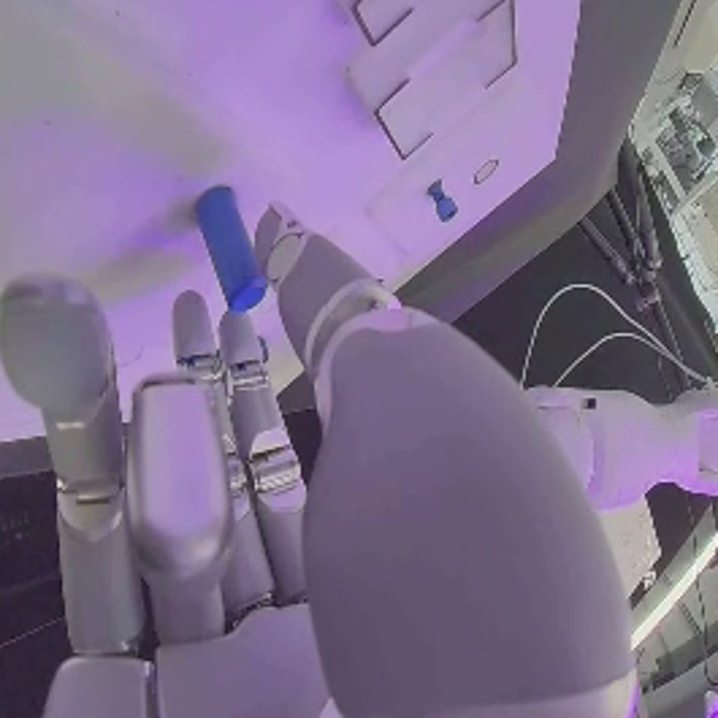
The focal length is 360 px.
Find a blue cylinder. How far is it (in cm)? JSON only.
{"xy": [220, 220], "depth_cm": 12.9}
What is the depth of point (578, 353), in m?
0.657
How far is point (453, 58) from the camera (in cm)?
12.3
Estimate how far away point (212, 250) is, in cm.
12.9
